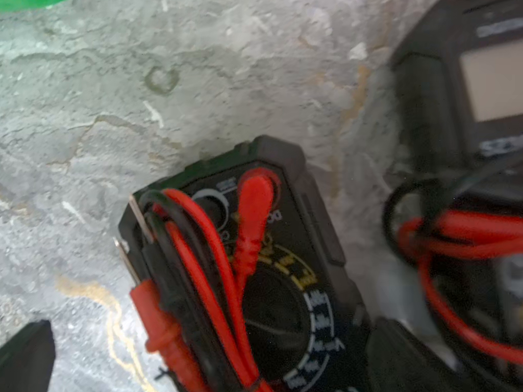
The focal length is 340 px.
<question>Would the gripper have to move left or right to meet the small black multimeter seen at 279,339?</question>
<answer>right</answer>
